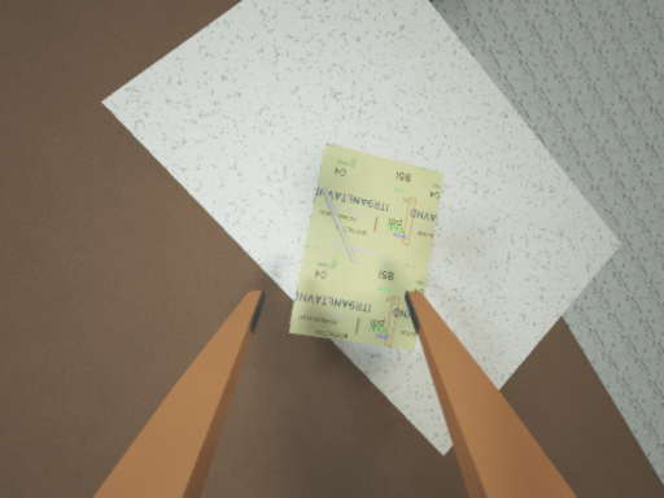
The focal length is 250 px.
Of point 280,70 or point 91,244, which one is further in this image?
point 280,70

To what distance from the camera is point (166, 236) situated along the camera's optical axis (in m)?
0.25

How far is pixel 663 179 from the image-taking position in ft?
4.85

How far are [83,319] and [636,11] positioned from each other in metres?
2.86

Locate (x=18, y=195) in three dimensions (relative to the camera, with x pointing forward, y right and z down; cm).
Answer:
(23.1, -29.5, -5.1)

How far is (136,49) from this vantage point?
0.25m

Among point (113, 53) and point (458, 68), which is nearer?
point (113, 53)

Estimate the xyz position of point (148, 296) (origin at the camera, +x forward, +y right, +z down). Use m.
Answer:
(0.245, -0.184, 0.047)

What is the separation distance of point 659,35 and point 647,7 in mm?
187

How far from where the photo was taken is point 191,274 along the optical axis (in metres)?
0.25

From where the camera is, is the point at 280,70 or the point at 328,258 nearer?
the point at 328,258

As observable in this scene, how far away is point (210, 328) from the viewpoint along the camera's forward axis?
253 millimetres

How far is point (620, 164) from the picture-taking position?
1434mm

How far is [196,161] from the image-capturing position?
0.837 ft

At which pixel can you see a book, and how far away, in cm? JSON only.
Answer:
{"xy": [379, 243], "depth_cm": 24.8}

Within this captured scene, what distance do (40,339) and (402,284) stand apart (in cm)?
35.0

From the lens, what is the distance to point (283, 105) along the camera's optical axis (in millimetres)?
270

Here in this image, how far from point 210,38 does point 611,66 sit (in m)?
2.30
